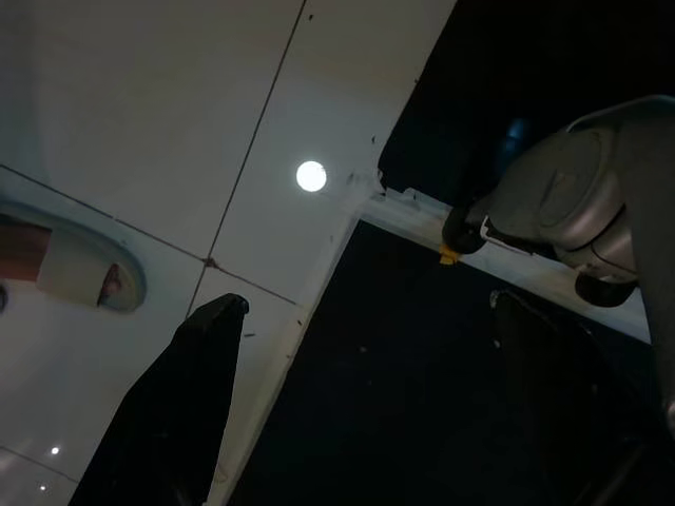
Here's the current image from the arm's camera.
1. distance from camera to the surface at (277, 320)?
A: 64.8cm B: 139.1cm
A
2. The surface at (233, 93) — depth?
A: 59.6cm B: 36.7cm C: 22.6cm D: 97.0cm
A
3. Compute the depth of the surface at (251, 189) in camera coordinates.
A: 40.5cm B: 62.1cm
B
